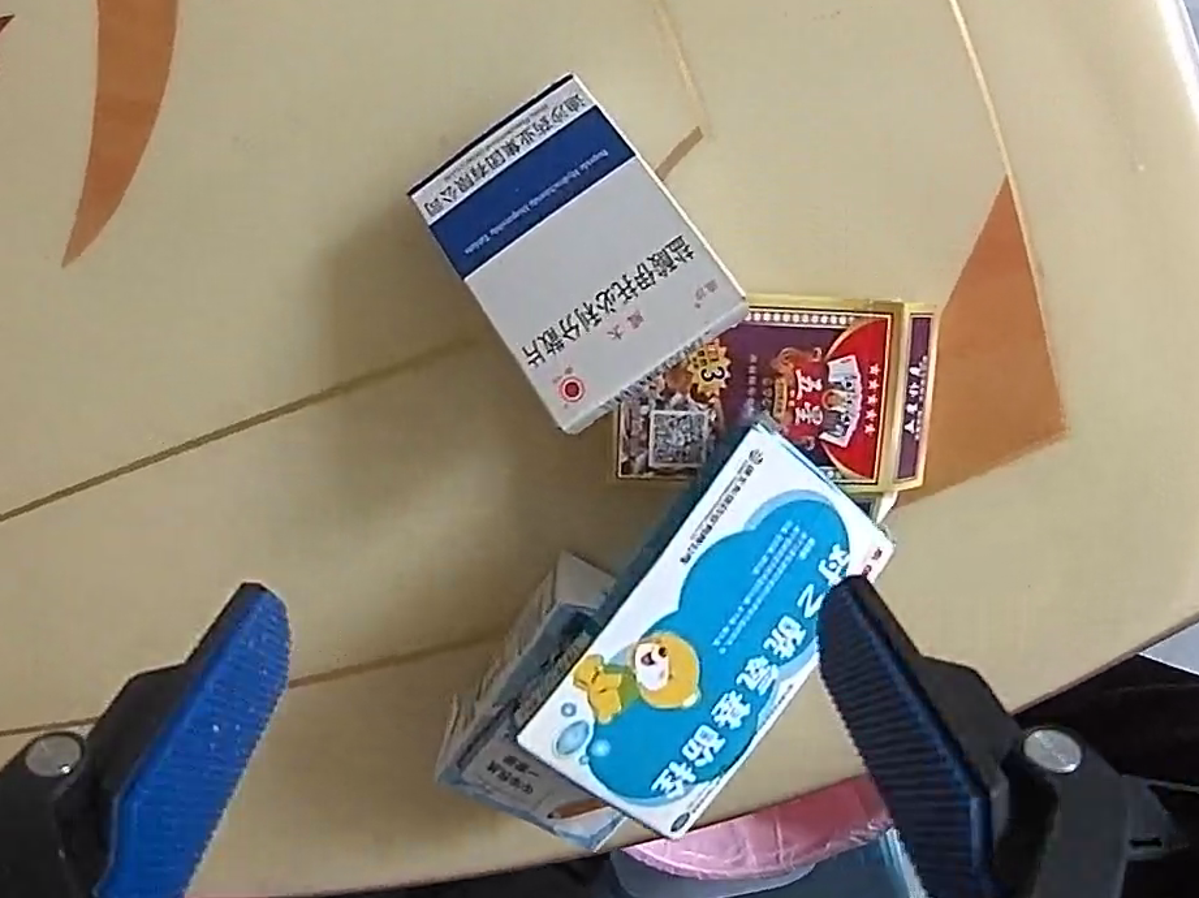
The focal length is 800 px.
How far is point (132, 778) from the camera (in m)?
0.070
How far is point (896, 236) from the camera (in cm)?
24.5
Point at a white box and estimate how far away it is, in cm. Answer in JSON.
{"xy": [563, 232], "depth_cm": 21.5}
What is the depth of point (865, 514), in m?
0.221
